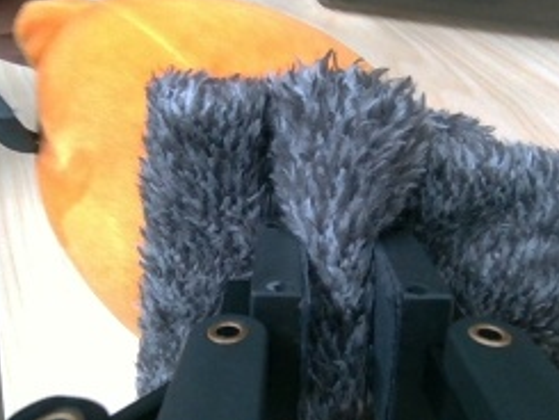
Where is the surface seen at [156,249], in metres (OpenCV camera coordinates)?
(-0.023, 0.008, 0.093)

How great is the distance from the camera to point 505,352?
2.50 inches

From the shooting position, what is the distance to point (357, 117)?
0.260 feet

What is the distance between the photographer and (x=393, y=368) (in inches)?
2.87

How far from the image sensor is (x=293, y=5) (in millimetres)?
349

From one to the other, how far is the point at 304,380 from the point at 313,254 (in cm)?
2.0

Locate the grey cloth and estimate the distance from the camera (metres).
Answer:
[366, 217], 0.082 metres

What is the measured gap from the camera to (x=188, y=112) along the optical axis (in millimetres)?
83

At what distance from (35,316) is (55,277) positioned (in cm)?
2.1

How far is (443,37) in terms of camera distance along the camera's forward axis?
285 millimetres

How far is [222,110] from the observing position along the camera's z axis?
0.268ft

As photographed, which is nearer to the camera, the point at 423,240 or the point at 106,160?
the point at 423,240

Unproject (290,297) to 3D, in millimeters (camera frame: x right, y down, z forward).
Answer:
(2, 13, 71)

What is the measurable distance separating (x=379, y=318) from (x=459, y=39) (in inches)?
9.72

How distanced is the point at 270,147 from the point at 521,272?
4.8 cm

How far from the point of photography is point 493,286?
0.284 feet

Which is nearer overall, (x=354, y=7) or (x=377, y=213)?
(x=377, y=213)

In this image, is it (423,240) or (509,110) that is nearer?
(423,240)
